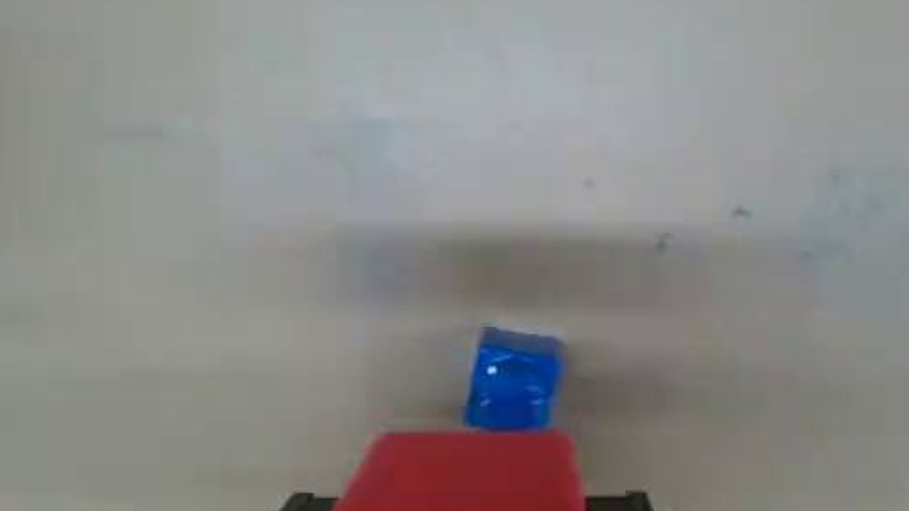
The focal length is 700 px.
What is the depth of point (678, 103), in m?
0.27
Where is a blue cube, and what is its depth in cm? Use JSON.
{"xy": [519, 363], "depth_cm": 25.8}
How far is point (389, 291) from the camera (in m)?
0.28
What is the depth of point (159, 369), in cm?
28.9
